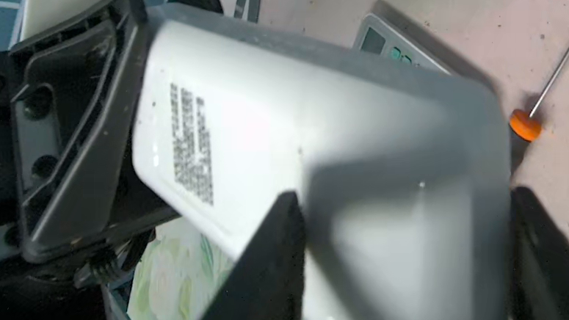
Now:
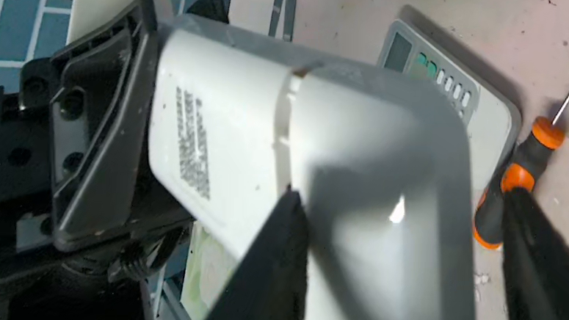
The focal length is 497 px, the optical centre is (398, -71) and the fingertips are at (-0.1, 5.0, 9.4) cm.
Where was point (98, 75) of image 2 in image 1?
[69, 71]
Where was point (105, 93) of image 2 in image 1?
[80, 91]
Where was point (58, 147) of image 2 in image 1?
[24, 151]
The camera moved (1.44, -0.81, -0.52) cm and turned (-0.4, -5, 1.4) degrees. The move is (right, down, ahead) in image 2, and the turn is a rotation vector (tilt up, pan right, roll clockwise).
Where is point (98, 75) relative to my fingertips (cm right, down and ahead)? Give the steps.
Same point in image 1: (69, 71)
Lens distortion: small
With the camera's turn undone = (69, 71) rotated by (0.4, 5, -1.4) degrees = (132, 67)
Disparity in x = 132 − 98 = 34 px
Pixels from centre = 132 − 398 = -266 px
Depth = (focal length × move right − pixels from centre × move ahead) ÷ disparity = (497 × 1.44 − (-266) × (-0.52)) ÷ 34 = (715.68 − 138.32) ÷ 34 = 577.36 ÷ 34 = 17.0 cm
Right of the camera ≈ -10.3 cm
Down from the camera ≈ 4.7 cm
Offset = (right, down, depth) − fingertips = (-10.3, 4.7, 17.0) − (-0.1, 5.0, 9.4) = (-10.2, -0.3, 7.6) cm
Between the fingers? no
